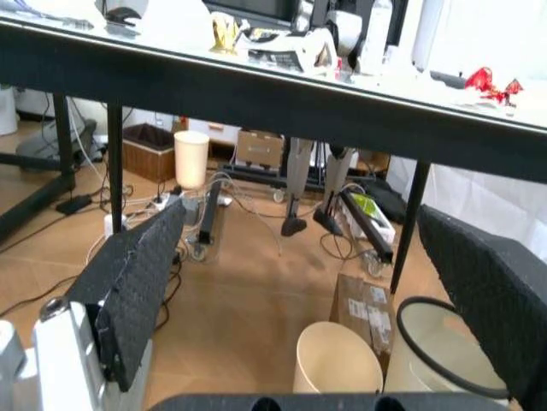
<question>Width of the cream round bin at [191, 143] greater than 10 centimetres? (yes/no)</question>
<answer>Yes.</answer>
